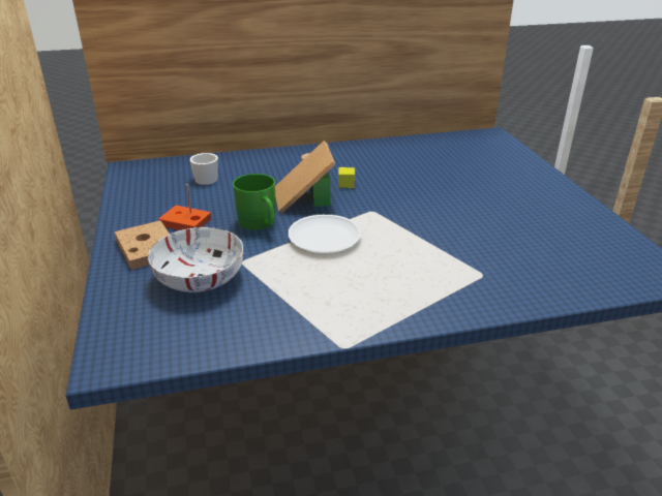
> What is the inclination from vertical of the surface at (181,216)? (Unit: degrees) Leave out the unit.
88
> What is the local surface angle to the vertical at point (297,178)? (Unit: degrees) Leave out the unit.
47
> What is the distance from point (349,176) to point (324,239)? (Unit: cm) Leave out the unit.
22.4
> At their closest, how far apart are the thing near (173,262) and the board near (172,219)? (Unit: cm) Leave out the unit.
7.6
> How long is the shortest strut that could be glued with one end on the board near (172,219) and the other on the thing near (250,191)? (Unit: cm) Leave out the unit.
5.2
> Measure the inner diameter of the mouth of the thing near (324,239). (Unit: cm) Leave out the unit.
12.4
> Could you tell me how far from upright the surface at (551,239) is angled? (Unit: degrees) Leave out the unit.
90
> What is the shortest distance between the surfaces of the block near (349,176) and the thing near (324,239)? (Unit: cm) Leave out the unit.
14.5
